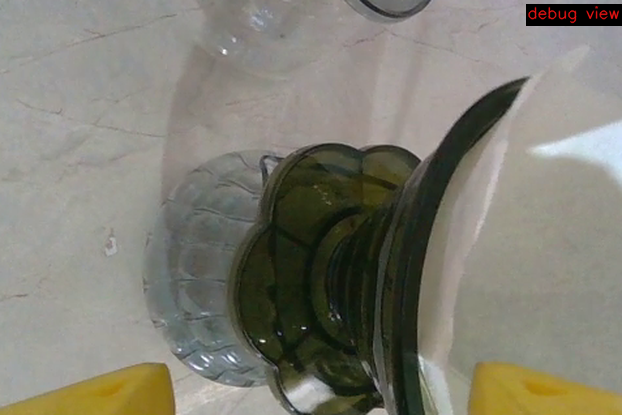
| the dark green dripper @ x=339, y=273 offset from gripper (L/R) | right: 0.6 cm |
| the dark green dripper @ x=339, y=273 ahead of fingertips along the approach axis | 6.5 cm |
